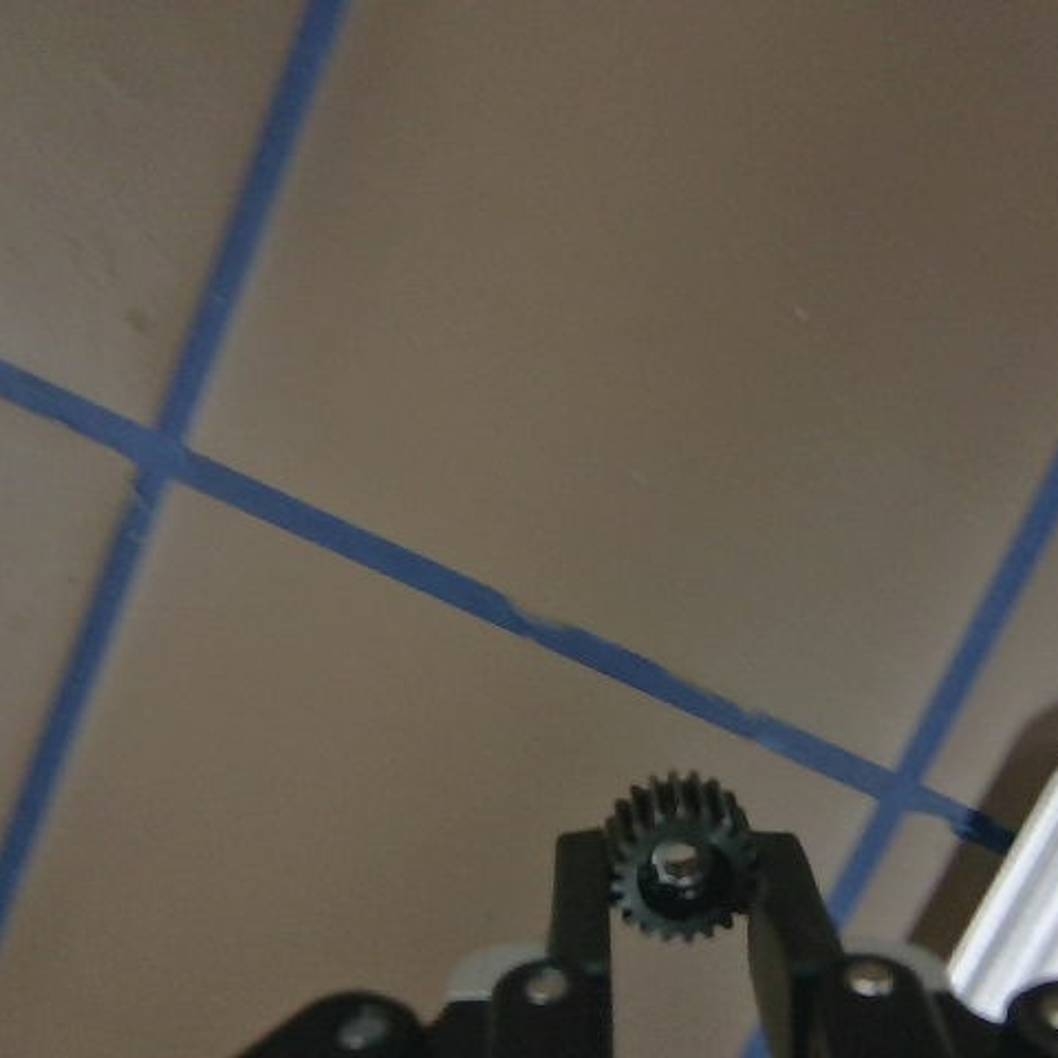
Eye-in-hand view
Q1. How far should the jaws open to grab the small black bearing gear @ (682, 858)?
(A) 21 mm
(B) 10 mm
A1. A

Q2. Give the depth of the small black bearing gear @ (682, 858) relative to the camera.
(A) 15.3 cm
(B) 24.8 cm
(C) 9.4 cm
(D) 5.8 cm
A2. A

